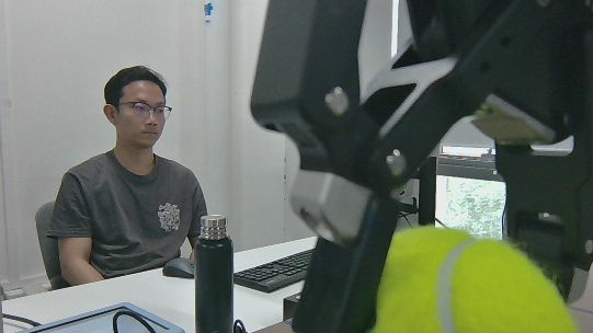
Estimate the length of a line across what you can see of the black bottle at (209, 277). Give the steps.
Actual span ≈ 6.7 cm
Edge pixels: (195, 277), (232, 277)
Span in the image = 232 - 195 = 37 px
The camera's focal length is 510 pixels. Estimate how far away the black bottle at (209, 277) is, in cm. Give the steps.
Distance = focal length · actual span / span in the image = 510 · 6.7 / 37 = 92.4 cm
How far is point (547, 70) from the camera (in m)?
0.130
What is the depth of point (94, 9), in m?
2.290
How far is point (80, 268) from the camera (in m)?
1.486
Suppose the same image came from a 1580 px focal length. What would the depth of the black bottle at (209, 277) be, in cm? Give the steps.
Distance = focal length · actual span / span in the image = 1580 · 6.7 / 37 = 286.1 cm
